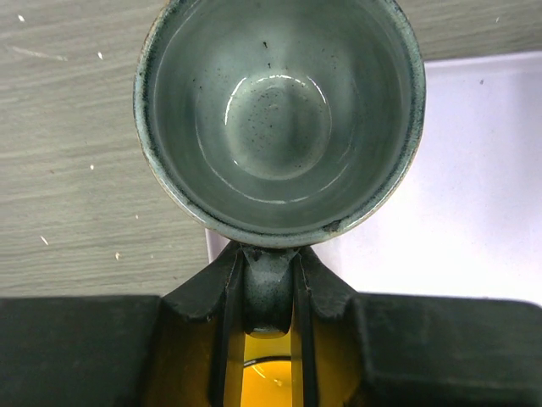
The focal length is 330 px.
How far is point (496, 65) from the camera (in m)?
0.193
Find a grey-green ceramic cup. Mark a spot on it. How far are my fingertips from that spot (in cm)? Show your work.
Where the fingertips would meet: at (266, 242), depth ≈ 14.9 cm
Grey-green ceramic cup: at (279, 108), depth ≈ 12.0 cm
Forward = object depth - fingertip depth = 12.0 - 14.9 = -2.9 cm
Right of the fingertips ≈ 0.5 cm
Down from the fingertips ≈ -5.2 cm
Total distance = √(forward² + right² + down²) = √((-2.9)² + 0.5² + (-5.2)²) = 6.0 cm
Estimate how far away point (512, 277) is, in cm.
21.8
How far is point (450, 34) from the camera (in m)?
0.193
